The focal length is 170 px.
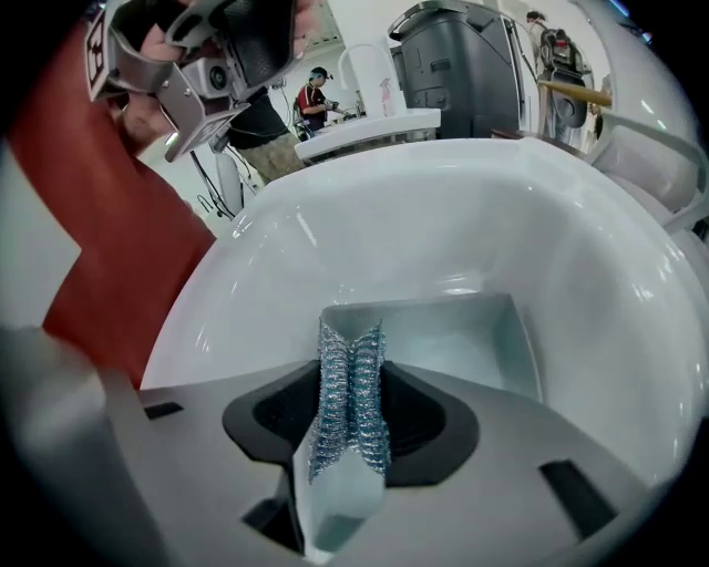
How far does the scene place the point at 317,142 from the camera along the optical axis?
442 millimetres

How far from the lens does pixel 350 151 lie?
18.95 inches

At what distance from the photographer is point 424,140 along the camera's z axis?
1.397 ft

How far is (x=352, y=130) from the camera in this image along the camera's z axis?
0.407m
